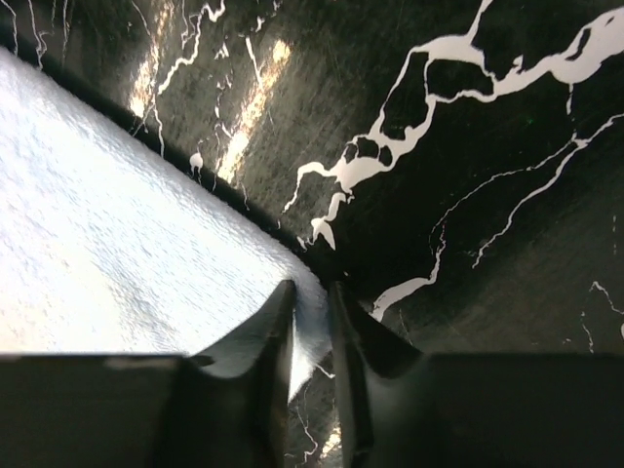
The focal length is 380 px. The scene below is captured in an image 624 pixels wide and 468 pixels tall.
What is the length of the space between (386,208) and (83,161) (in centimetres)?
13.0

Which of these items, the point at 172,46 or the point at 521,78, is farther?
the point at 172,46

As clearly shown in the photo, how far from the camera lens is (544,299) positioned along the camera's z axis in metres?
0.127

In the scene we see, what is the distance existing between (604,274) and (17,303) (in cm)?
29.0

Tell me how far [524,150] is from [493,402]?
100 millimetres

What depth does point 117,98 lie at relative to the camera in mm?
150

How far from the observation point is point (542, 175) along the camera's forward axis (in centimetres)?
11.2

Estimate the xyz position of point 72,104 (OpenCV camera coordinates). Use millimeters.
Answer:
(-100, -55, 155)

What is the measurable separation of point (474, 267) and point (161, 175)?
0.407 feet

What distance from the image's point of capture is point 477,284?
0.133 meters

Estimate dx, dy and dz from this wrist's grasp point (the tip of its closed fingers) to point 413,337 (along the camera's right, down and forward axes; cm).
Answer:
(4.0, 2.0, 0.0)

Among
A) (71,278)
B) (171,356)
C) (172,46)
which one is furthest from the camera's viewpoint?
(71,278)

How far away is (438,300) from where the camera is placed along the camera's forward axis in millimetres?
140

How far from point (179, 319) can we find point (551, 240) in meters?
0.159

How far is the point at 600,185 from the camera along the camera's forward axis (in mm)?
109

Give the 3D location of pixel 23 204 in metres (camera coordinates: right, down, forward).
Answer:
(-0.145, -0.017, 0.187)

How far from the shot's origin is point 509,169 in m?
0.115

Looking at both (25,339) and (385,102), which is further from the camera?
(25,339)

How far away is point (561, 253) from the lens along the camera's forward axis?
0.392 ft

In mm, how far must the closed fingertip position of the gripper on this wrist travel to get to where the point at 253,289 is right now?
27

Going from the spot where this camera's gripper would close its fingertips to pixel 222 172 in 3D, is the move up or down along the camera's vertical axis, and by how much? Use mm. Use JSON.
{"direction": "up", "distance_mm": 45}

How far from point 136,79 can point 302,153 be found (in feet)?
0.234

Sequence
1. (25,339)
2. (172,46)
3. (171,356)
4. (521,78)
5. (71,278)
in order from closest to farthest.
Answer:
(171,356) < (521,78) < (172,46) < (71,278) < (25,339)

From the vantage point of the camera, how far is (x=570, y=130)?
0.106 metres

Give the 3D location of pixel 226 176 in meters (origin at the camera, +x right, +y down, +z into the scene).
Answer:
(-0.035, -0.024, 0.148)

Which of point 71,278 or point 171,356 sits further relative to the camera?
point 71,278

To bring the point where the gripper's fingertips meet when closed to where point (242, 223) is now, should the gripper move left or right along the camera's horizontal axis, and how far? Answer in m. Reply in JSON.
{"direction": "left", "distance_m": 0.028}
